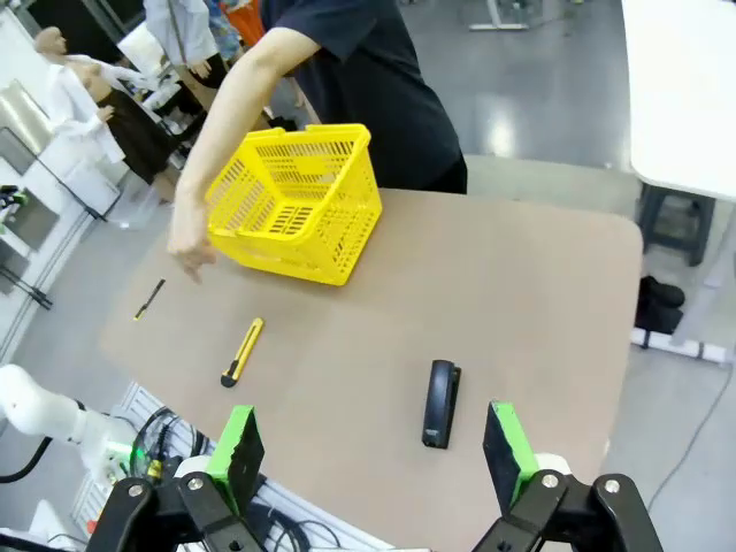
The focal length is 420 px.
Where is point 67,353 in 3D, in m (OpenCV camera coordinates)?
(-2.368, 0.512, 2.667)

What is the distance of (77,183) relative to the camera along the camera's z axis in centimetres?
336.1

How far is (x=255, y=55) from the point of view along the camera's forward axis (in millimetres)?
558

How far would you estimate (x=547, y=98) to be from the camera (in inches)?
86.06

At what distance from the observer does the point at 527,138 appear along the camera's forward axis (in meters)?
2.066

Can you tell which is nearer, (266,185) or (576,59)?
(266,185)

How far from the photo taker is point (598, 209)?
5.554ft

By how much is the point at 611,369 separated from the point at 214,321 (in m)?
0.742

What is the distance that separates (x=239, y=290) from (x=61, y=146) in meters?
4.042

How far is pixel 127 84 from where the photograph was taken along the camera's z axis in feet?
6.775

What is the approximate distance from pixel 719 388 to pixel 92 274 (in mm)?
4214

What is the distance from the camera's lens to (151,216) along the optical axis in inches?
123.50

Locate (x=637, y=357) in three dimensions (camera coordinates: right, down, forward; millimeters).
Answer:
(952, 242, 1250)

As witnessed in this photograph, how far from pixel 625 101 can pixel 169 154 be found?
8.985 ft

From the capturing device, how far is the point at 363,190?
71.2cm

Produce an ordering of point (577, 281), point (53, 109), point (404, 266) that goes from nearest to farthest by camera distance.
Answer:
point (577, 281)
point (404, 266)
point (53, 109)

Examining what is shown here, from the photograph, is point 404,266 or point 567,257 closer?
point 567,257

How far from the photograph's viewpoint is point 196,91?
197.2 centimetres

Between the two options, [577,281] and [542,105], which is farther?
[542,105]

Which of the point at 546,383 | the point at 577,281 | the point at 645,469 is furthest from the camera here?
the point at 645,469

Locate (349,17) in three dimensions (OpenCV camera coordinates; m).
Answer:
(-0.030, -0.434, 0.572)

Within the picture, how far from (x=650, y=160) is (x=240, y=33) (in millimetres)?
2870

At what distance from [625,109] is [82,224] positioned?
488.3 centimetres
